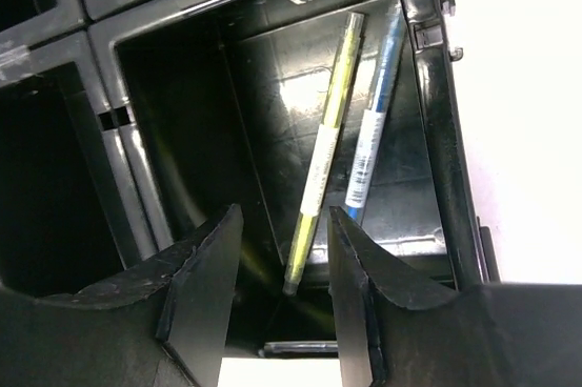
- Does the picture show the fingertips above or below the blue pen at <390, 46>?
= below
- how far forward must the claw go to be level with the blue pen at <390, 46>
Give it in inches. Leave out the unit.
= 3.0
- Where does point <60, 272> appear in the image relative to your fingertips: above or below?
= below
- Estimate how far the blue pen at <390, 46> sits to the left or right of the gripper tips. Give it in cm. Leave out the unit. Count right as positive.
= +4.6
